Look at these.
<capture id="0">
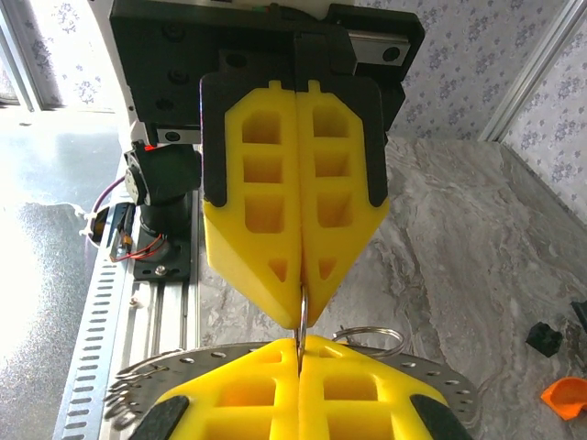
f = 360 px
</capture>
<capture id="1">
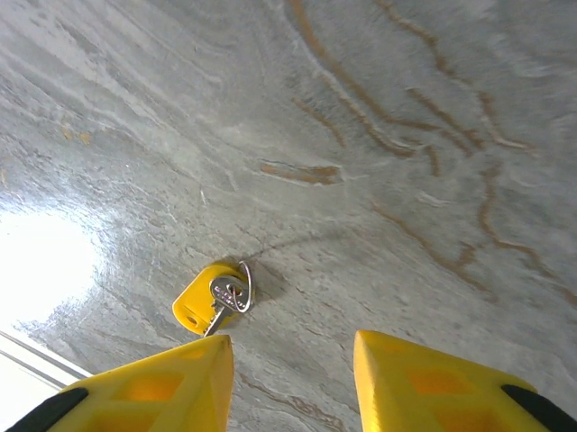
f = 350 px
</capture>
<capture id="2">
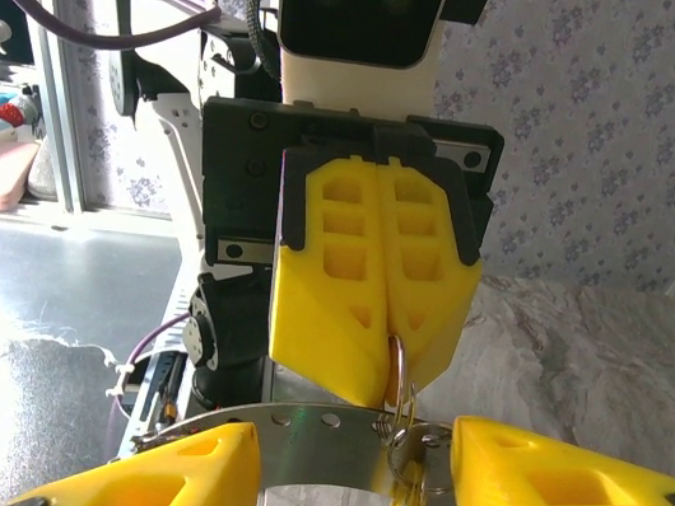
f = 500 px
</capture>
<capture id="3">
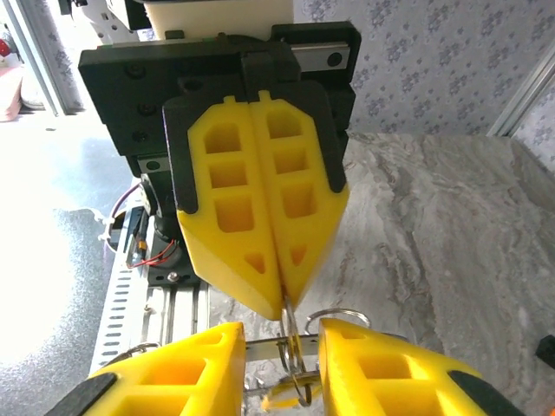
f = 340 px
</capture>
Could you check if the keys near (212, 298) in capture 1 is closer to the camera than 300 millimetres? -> yep
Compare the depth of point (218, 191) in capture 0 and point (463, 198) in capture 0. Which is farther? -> point (463, 198) in capture 0
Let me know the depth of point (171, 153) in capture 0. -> around 420 millimetres
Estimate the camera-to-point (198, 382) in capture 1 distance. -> around 67 millimetres
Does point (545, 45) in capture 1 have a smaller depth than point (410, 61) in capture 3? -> yep
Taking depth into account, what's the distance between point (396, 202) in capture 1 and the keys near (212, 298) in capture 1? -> around 81 millimetres
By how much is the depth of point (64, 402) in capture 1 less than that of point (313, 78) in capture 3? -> 79 millimetres
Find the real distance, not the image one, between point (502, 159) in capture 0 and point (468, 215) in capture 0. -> around 264 millimetres
